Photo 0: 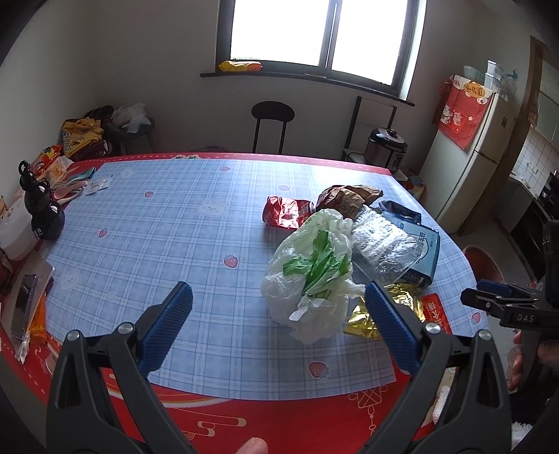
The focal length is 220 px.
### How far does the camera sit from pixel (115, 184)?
about 0.501 metres

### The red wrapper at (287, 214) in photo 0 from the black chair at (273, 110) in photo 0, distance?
about 0.925 metres

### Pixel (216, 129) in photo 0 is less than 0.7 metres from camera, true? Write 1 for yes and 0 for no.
0

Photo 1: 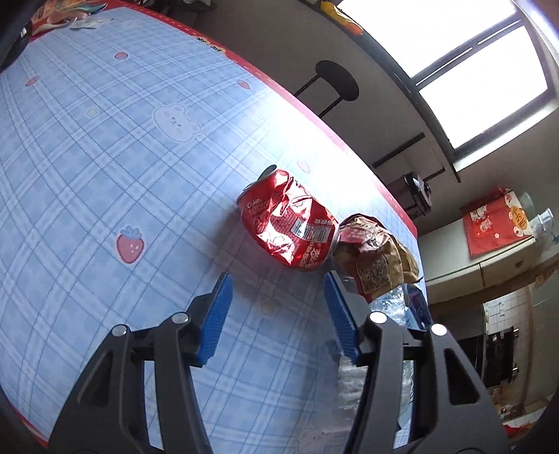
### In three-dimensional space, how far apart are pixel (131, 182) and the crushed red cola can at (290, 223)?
about 0.155 metres

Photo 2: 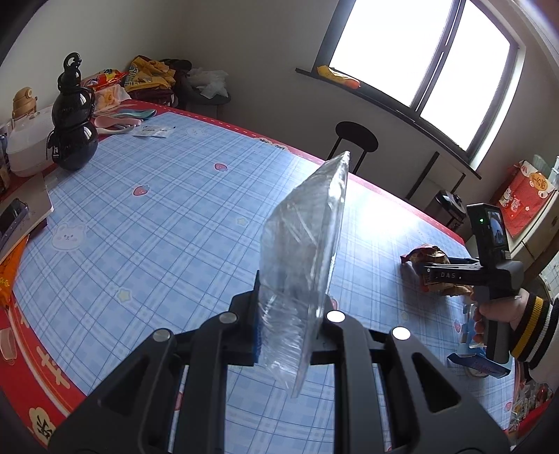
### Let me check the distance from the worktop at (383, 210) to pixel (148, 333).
about 0.517 metres

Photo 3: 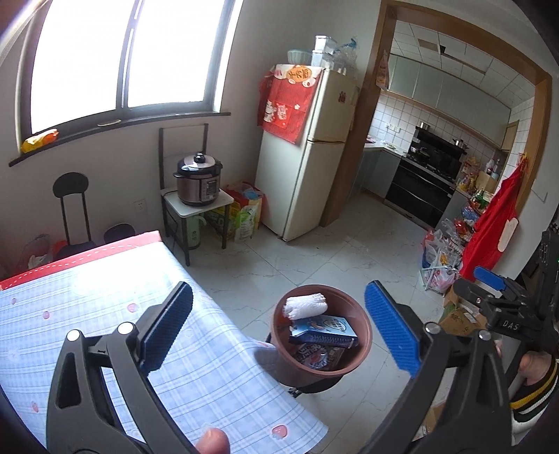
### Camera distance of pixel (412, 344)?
about 0.064 metres

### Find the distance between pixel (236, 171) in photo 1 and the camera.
about 0.236 metres

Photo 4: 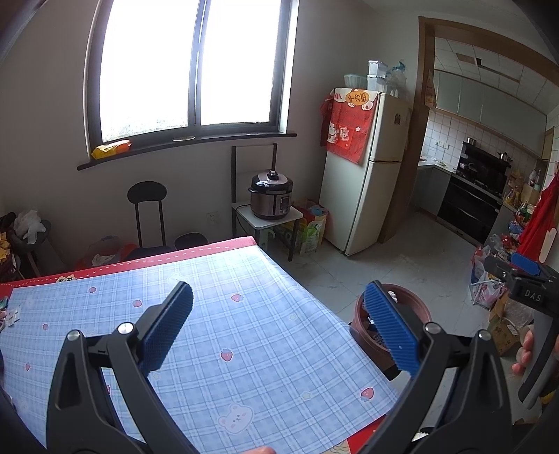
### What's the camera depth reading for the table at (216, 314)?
about 0.462 metres

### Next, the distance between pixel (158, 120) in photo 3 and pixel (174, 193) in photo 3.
about 0.501 metres

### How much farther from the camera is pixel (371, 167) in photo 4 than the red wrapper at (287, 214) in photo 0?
0.975 metres

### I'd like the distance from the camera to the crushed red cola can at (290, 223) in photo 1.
about 0.203 metres

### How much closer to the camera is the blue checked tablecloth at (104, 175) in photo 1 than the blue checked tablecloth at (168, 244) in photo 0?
0.240 metres

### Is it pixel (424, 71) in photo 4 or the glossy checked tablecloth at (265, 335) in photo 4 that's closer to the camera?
the glossy checked tablecloth at (265, 335) in photo 4

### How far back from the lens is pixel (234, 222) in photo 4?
about 1.707 metres

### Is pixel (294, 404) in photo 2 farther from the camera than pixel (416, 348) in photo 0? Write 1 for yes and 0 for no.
1

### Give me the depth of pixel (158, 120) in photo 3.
about 1.071 metres

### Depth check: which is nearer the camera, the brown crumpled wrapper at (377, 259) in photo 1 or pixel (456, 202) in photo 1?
the brown crumpled wrapper at (377, 259) in photo 1

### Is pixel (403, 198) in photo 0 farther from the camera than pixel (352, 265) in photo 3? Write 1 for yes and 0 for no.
0

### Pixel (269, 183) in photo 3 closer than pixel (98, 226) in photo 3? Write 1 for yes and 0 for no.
0

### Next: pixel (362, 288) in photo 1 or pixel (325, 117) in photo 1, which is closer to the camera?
pixel (362, 288) in photo 1

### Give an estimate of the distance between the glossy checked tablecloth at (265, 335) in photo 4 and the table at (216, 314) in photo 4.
about 0.126 metres

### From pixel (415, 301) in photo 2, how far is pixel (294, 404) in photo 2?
about 0.260 metres

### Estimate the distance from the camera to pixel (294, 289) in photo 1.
about 0.223 metres

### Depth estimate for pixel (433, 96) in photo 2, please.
about 1.002 metres

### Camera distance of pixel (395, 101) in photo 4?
about 1.190 metres

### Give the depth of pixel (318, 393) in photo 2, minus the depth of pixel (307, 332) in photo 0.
-0.083 metres

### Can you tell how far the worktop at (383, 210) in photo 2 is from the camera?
about 0.479 metres

